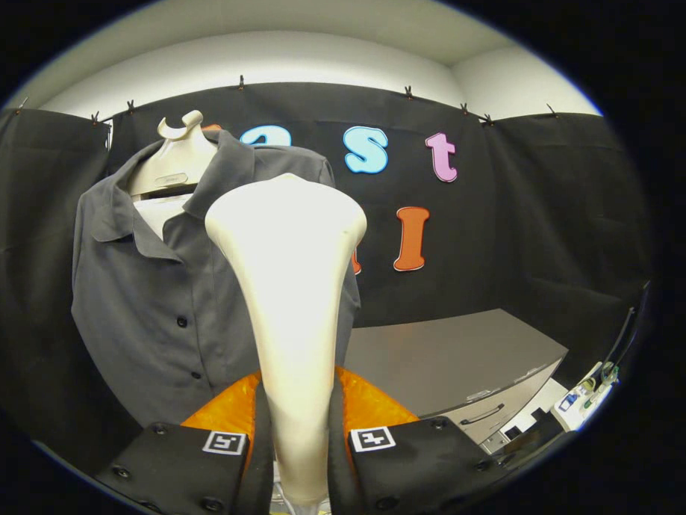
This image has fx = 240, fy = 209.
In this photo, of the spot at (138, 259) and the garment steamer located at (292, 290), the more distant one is the spot at (138, 259).
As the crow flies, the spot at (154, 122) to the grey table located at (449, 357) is 147cm.
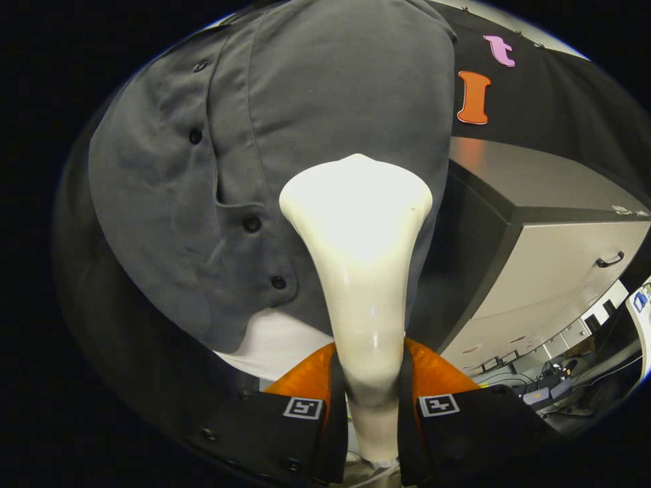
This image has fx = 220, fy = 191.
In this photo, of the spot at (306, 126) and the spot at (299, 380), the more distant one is the spot at (306, 126).
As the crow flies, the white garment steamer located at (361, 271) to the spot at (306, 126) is 13cm.
